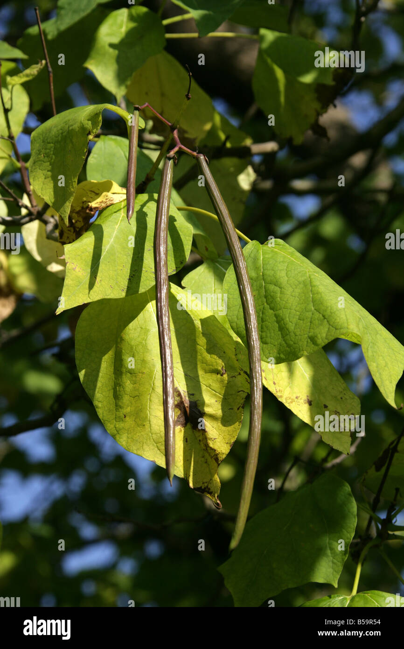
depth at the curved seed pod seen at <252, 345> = 55.6 cm
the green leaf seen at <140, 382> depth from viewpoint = 62.8 cm
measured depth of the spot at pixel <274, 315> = 58.9 cm
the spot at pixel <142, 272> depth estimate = 59.1 cm
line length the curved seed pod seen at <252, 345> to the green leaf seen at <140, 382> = 11.2 cm
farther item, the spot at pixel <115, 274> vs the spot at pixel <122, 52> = The spot at pixel <122, 52>
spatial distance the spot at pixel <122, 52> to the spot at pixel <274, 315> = 35.8 cm
